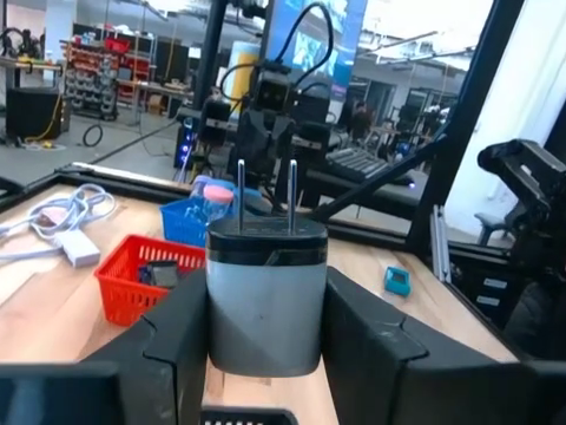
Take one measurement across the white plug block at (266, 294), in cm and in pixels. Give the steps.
True span ≈ 2.6 cm
Endpoints: (209, 294), (323, 294)
Span in pixels = 323 - 209 = 114 px
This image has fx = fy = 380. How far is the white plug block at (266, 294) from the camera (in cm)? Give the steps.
Depth = focal length * true span / span in pixels = 380 * 2.6 / 114 = 8.7 cm
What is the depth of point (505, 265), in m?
0.764
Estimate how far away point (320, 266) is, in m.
0.088
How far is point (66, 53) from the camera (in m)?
4.725
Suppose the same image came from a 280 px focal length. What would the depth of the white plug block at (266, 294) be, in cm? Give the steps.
Depth = focal length * true span / span in pixels = 280 * 2.6 / 114 = 6.4 cm
